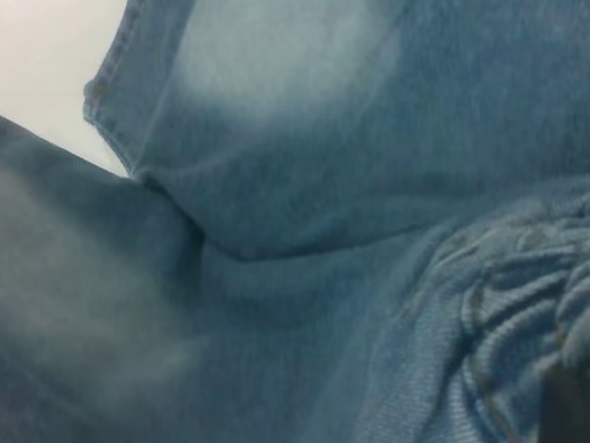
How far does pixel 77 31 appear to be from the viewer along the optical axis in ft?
2.118

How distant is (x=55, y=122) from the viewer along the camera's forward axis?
0.628m

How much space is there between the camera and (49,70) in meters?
0.658

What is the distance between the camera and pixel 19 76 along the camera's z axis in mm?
690

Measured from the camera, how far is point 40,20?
2.270 ft

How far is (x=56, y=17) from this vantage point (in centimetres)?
67.4
